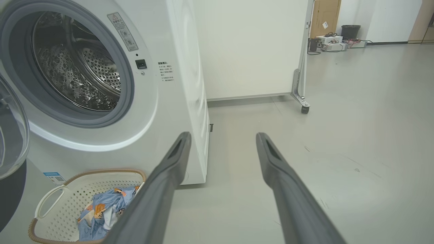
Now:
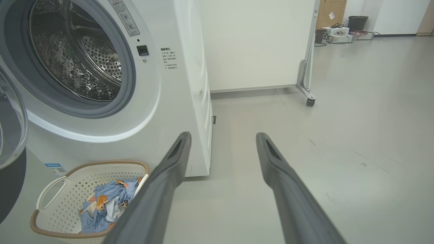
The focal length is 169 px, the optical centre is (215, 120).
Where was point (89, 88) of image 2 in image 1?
[89, 98]
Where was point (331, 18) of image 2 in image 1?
[325, 27]
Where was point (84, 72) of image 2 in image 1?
[83, 83]
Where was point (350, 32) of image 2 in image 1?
[343, 41]
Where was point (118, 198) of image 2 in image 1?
[115, 206]
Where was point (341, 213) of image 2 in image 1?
[335, 218]
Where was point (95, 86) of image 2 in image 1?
[95, 96]
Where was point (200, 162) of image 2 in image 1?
[197, 170]
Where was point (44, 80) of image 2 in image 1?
[45, 91]
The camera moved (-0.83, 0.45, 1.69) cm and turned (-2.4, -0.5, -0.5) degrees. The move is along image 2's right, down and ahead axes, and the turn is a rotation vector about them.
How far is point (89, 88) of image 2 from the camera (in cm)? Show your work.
Match in image 1: (89, 98)
Lens distortion: small
With the camera's turn undone = (89, 98) rotated by (2.4, 0.5, 0.5) degrees = (91, 90)
Shift in x = 91 - 89 = 2 px, too small to triangulate
Depth by eye ≈ 57.7 cm
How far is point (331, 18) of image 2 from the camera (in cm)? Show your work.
Match in image 1: (325, 27)
Lens distortion: small
With the camera's turn undone = (325, 27) rotated by (2.4, 0.5, 0.5) degrees = (331, 18)
Shift in x = 331 - 331 = 0 px, too small to triangulate
Depth by eye ≈ 234.4 cm
